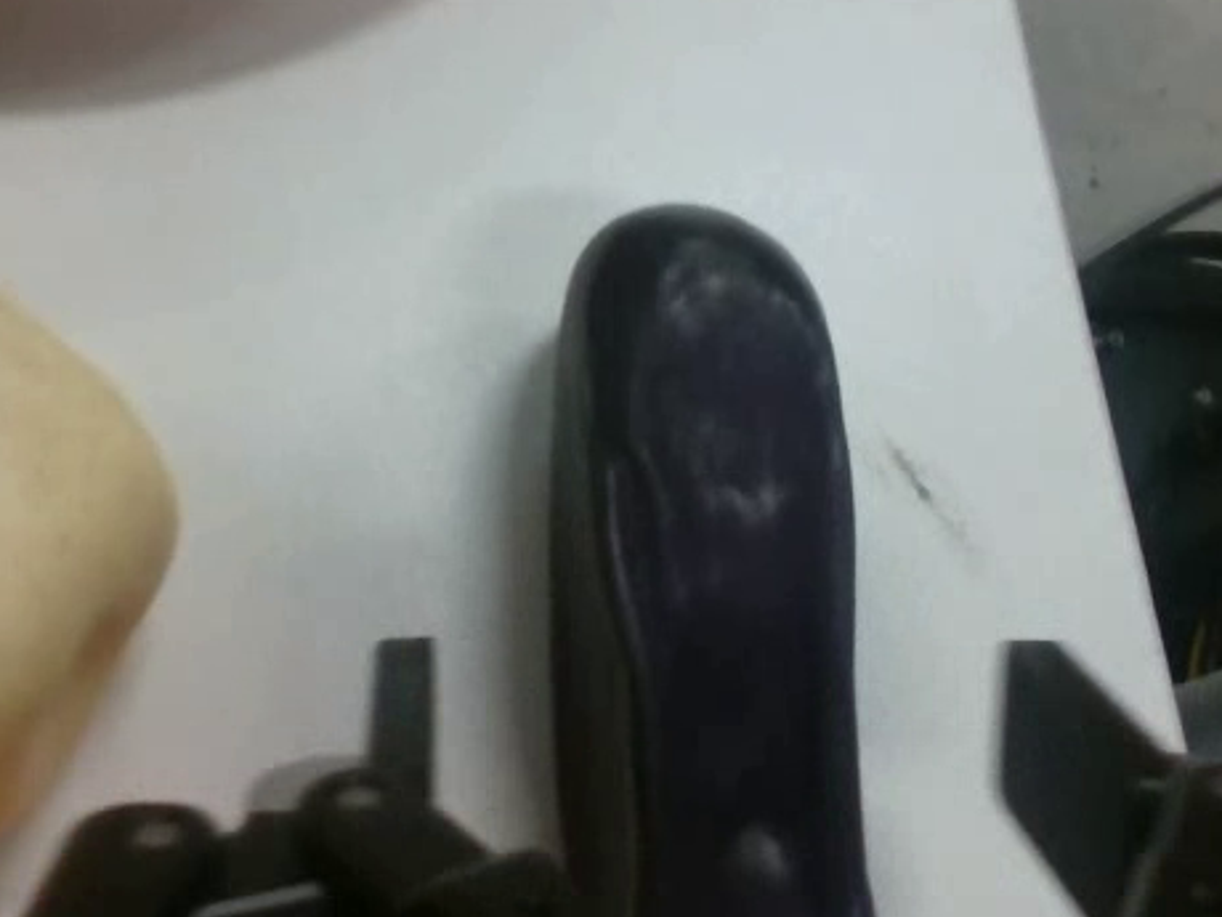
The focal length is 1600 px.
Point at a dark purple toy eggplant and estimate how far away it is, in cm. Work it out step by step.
Position in the image: (702, 498)
Edges: (554, 593), (851, 577)
Apparent size = sqrt((851 - 554)^2 + (593 - 577)^2) = 297 px
True size: about 4.2 cm
Distance from the camera = focal length * true size / apparent size = 1600 * 4.2 / 297 = 22.6 cm
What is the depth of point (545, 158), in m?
0.260
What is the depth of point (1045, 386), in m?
0.256
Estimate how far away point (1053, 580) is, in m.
0.247
